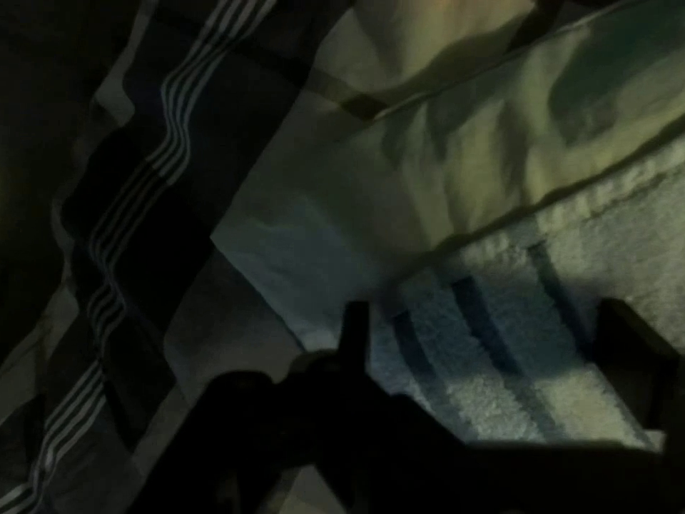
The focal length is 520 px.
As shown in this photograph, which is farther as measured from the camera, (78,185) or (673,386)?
(78,185)

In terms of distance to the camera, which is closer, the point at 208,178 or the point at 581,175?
the point at 581,175

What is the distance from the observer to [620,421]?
0.147 metres

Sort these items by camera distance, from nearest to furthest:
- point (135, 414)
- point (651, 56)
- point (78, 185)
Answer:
point (651, 56), point (135, 414), point (78, 185)

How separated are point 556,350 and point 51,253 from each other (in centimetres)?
81.7

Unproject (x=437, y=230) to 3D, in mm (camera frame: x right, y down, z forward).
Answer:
(29, -8, 157)

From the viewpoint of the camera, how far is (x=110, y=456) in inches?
11.66

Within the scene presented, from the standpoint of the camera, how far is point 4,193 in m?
0.742

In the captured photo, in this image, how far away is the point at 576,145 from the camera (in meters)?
0.147

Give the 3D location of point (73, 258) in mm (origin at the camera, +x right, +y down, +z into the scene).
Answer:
(-171, 1, 352)

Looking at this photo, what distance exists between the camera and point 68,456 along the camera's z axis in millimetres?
321

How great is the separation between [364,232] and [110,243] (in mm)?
172

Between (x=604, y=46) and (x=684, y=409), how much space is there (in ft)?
0.376

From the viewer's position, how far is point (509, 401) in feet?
0.490

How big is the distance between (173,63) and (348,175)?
0.160 metres

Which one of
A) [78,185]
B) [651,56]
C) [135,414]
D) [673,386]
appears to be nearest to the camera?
[673,386]

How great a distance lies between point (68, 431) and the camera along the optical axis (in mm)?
326

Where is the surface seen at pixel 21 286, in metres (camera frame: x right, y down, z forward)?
(-0.467, 0.044, 0.812)

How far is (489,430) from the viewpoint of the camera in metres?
0.153

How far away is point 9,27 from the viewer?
0.654m

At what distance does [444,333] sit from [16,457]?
1.121ft

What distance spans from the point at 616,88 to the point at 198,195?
18.2 centimetres
